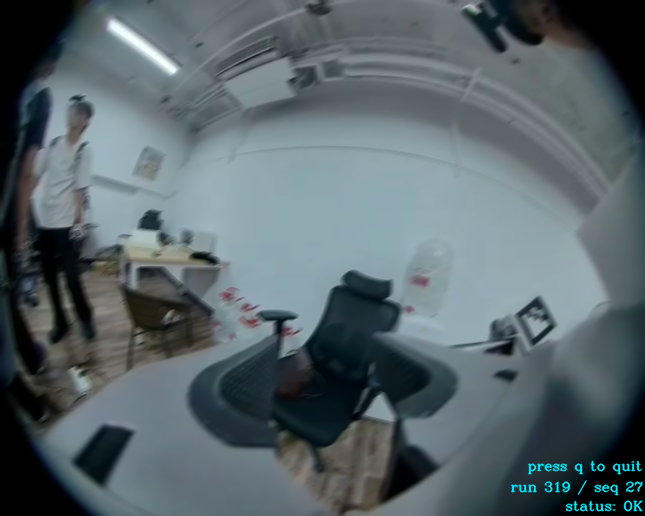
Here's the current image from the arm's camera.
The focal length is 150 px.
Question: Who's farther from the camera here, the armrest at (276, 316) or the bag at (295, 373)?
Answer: armrest

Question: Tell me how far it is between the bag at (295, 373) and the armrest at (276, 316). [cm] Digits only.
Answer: 28.6

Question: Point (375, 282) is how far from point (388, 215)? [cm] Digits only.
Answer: 54.7

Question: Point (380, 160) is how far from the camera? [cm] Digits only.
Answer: 117.3

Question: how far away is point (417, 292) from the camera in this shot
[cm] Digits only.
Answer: 86.1

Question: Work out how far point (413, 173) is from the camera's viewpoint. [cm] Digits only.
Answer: 108.7

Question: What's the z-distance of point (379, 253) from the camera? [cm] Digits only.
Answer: 113.8

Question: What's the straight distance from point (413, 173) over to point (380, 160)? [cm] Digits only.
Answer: 31.3

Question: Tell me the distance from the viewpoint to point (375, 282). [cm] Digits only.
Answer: 103.5

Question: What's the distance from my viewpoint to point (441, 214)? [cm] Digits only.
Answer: 100.9

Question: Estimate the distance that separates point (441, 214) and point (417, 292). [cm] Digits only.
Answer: 68.5

